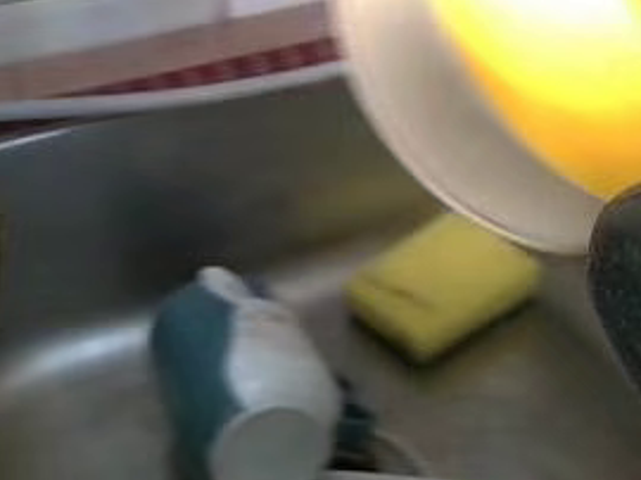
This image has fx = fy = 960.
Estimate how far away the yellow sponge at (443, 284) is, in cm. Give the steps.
Physical span ~ 6.8 cm
Edge pixels: (413, 237), (473, 331)
Apparent span = sqrt((473 - 413)**2 + (331 - 237)**2) = 112 px
Distance from the camera = focal length * physical span / apparent span = 960 * 6.8 / 112 = 58.3 cm
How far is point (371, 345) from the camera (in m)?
0.542
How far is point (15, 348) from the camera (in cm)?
51.7
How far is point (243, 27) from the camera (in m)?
0.583
